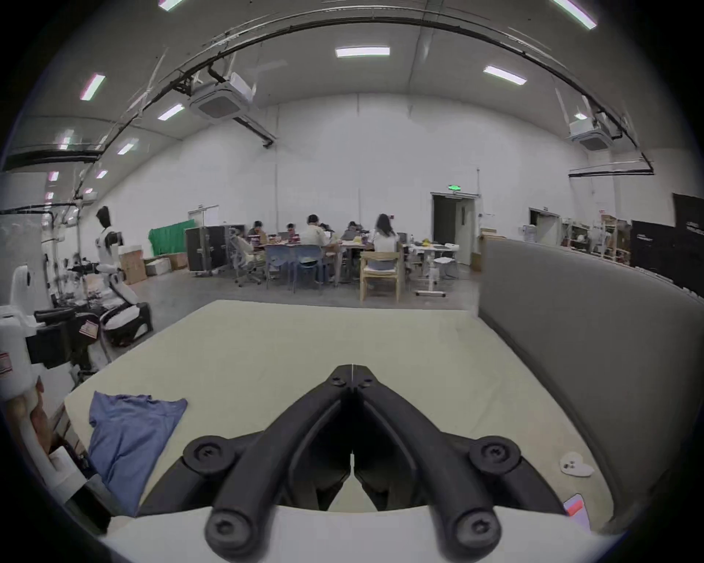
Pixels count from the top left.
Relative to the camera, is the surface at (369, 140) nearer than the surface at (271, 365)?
No

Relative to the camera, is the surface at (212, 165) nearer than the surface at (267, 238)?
No

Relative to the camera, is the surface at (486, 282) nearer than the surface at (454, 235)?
Yes

